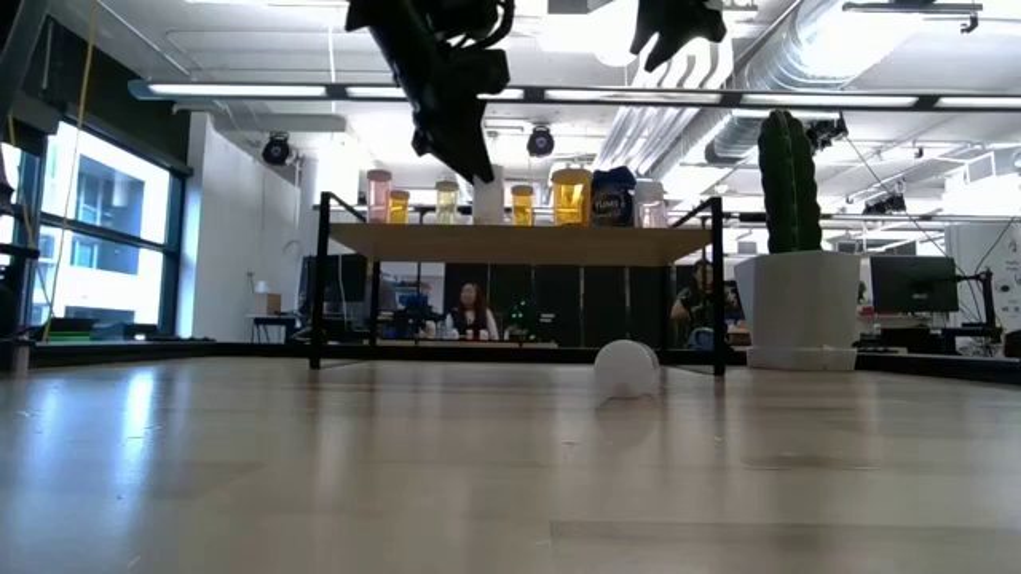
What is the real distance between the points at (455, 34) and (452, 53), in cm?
4.9
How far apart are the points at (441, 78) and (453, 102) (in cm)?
4.7
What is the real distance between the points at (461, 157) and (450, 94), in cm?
8.0
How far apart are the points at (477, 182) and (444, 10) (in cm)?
17.6
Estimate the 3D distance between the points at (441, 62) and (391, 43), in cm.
5.2
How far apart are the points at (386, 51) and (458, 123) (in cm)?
10.3
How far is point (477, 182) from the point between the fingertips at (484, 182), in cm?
1.3
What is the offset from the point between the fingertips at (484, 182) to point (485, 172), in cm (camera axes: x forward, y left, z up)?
-1.8, -0.3, 0.6
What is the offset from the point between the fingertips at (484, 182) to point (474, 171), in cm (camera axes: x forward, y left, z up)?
-2.3, 0.9, 0.7
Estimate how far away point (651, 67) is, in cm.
57.8
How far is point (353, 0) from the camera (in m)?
0.505
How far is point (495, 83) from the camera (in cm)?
56.3
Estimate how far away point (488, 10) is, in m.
0.564
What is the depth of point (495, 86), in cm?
57.2
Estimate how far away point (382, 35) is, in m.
0.521
